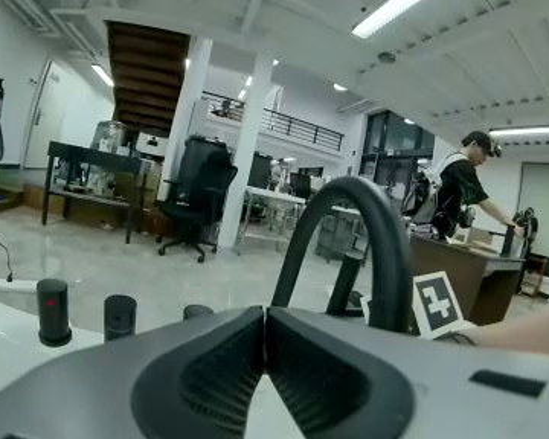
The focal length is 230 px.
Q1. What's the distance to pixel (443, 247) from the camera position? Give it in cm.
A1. about 107.4 centimeters

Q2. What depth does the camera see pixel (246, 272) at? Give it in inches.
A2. about 89.8 inches

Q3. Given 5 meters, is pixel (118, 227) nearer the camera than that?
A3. yes

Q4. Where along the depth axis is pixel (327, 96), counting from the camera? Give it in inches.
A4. about 205.6 inches

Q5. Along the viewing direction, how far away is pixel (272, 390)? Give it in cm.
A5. about 30.0 centimeters

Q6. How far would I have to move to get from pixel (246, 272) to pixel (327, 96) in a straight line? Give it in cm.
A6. about 490.4 centimeters

